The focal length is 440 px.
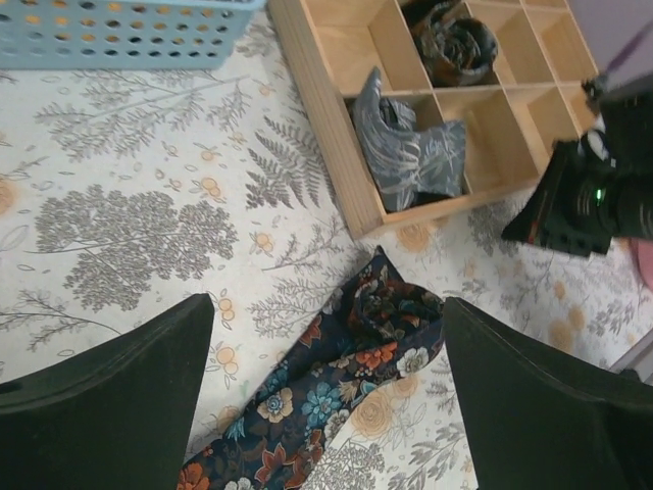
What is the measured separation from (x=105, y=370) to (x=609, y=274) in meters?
0.628

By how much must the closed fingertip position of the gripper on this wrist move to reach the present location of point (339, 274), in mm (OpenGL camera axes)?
(10, -5, -228)

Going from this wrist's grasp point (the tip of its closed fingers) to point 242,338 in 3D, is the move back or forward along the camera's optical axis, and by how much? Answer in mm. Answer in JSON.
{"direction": "forward", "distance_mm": 176}

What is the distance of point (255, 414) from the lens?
0.296 m

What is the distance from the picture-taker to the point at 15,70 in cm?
30.7

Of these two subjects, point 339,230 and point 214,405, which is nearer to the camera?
point 214,405

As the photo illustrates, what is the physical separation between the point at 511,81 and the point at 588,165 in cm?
24.5

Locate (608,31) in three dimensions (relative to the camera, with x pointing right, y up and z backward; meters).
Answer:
(0.404, 0.306, -0.616)

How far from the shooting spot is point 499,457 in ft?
0.323

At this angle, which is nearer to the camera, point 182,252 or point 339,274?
point 182,252

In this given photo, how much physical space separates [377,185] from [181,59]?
0.183 meters

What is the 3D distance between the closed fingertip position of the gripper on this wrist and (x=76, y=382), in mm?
85

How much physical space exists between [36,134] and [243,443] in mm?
250

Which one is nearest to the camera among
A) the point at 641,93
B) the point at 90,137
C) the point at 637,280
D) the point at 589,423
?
the point at 589,423

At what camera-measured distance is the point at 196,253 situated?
0.327m

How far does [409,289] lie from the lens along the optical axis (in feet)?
1.151

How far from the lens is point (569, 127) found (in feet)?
1.759

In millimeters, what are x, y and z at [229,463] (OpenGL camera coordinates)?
(-61, -137, -274)

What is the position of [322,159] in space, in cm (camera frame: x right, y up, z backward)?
(-0.3, 7.8, -40.4)

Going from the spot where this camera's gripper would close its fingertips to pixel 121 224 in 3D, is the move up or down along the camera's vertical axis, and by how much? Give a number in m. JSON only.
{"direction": "up", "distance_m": 0.035}

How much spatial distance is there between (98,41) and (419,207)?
0.882 ft

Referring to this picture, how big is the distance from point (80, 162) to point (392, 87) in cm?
30.7

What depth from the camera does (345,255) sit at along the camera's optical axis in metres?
0.386

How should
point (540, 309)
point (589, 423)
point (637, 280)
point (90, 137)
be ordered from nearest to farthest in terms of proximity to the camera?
1. point (589, 423)
2. point (90, 137)
3. point (540, 309)
4. point (637, 280)

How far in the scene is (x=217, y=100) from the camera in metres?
0.371

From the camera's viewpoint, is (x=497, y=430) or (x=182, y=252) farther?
(x=182, y=252)

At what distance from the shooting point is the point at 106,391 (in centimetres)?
8.0
